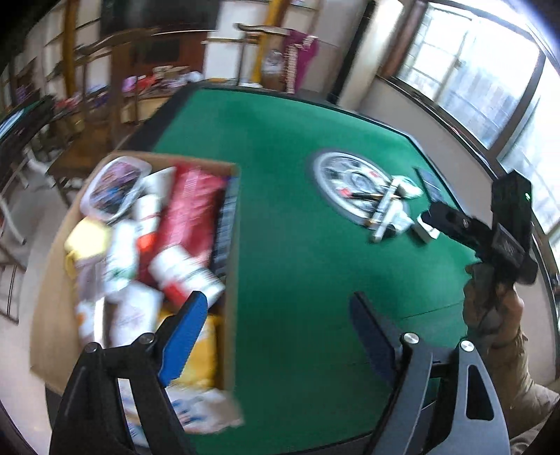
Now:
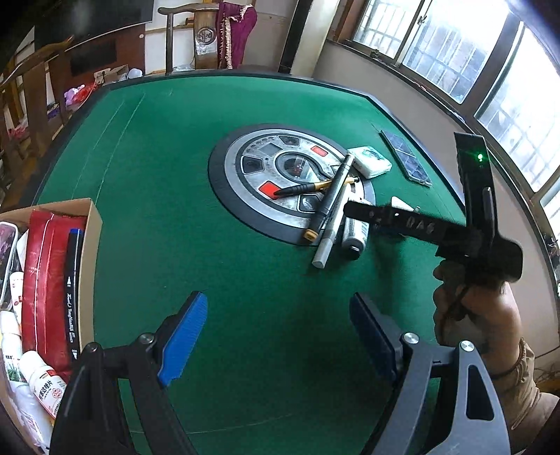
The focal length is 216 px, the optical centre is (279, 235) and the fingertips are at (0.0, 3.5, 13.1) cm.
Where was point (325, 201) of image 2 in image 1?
[379, 206]
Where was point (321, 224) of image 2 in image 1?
[377, 218]
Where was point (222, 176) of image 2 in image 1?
[313, 176]
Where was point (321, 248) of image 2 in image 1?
[377, 230]
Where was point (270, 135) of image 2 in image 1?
[341, 157]
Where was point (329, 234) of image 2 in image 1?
[384, 225]
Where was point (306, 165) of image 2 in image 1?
[365, 182]
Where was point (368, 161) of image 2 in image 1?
[407, 186]
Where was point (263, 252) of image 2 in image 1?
[342, 226]
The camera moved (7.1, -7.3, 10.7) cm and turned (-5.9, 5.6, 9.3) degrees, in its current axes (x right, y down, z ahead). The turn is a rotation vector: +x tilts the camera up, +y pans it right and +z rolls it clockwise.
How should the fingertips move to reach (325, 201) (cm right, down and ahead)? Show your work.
Match in image 1: (379, 206)
Lens distortion: too large to triangulate
Depth by eye ≈ 23.2 cm
Right of the camera ≈ 5.1 cm
Down from the camera ≈ -3.8 cm
From the fingertips = (right, down, depth) − fingertips = (5.1, -3.8, 23.2) − (0.0, 3.5, 13.1) = (5.1, -7.3, 10.1) cm
Between the fingers? no
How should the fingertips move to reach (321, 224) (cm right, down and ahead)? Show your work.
Match in image 1: (377, 218)
Lens distortion: too large to triangulate
Depth by eye ≈ 22.1 cm
Right of the camera ≈ 4.5 cm
Down from the camera ≈ -1.2 cm
From the fingertips = (right, down, depth) − fingertips = (4.5, -1.2, 22.1) − (0.0, 3.5, 13.1) = (4.5, -4.7, 9.0) cm
Between the fingers? no
